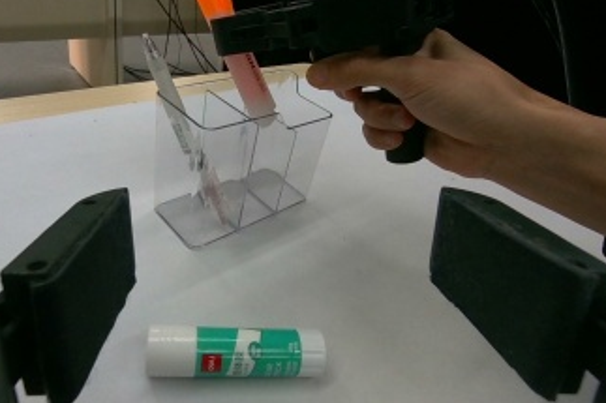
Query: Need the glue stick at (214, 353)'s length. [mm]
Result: 95
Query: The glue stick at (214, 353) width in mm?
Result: 24
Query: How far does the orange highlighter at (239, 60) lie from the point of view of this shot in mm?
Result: 272
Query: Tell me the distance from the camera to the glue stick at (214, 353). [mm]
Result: 211
